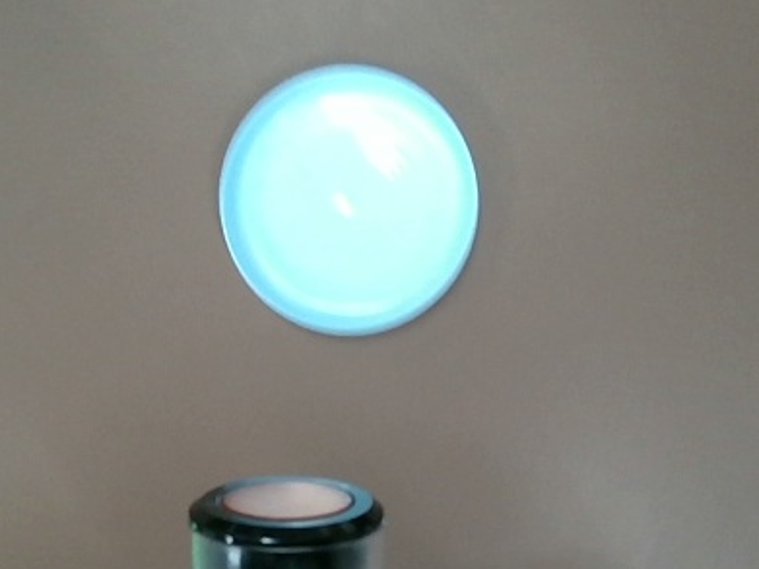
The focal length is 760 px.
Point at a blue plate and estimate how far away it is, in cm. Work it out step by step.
Position in the image: (346, 179)
Edges: (348, 66), (348, 334)
Size in pixels = 334 − 66 = 268 px
True size ≈ 19.1 cm
Depth = focal length × true size / size in pixels = 760 × 19.1 / 268 = 54.2 cm
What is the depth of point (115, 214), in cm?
57.3
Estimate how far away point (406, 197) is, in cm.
54.9
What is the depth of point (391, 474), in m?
0.592
